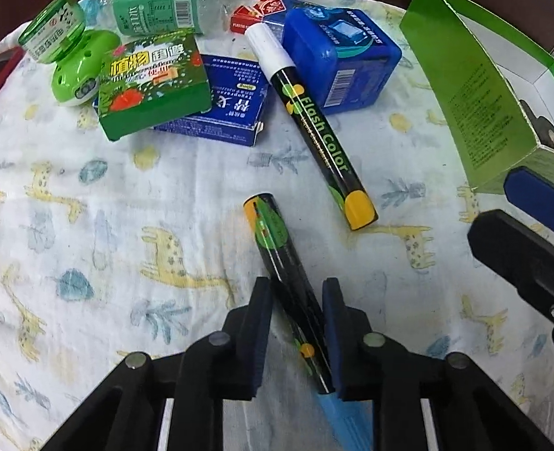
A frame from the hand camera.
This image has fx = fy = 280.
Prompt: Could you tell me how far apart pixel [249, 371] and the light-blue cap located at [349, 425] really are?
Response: 6.9cm

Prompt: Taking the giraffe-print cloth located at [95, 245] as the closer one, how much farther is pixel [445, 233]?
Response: 2.5cm

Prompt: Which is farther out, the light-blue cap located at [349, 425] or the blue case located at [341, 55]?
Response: the blue case

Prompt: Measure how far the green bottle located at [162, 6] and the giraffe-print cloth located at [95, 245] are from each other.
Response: 17.2cm

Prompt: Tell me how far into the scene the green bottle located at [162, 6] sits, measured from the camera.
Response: 14.5cm

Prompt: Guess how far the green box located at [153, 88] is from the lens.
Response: 11.7cm

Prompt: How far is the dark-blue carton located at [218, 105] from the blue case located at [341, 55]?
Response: 7.1cm

